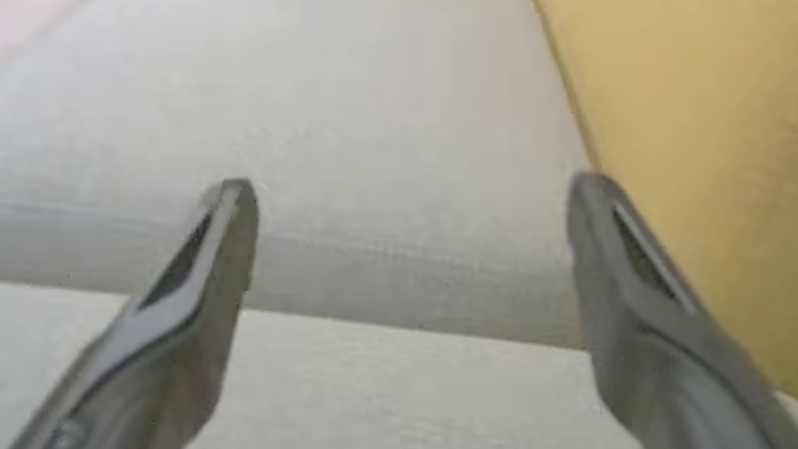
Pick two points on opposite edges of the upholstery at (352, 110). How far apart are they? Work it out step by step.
True size: about 51.1 cm
Edge pixels: (5, 69), (579, 137)
Size in the image = sqrt((579 - 5)^2 + (137 - 69)^2) = 578 px
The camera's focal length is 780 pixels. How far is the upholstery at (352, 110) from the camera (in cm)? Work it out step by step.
Depth = focal length * true size / size in the image = 780 * 51.1 / 578 = 69.0 cm
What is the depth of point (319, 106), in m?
0.65
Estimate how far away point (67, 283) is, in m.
0.53
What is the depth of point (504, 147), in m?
0.66
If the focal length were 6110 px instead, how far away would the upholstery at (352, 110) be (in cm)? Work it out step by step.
Depth = focal length * true size / size in the image = 6110 * 51.1 / 578 = 540.2 cm
